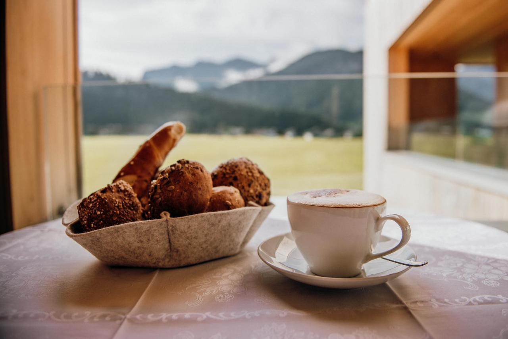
Q: Taking depth into account, what's the distance between the white coffee cup seen at <339, 228> and the felt bread basket seen at <170, 237>?
A: 17.5 cm
Q: How wide must the gripper open to fit around the white coffee cup?
A: 11.7 cm
Q: how long the white saucer in real life
A: 15.8 cm
Q: What depth does the camera see the white coffee cup at?
A: 47.8 cm
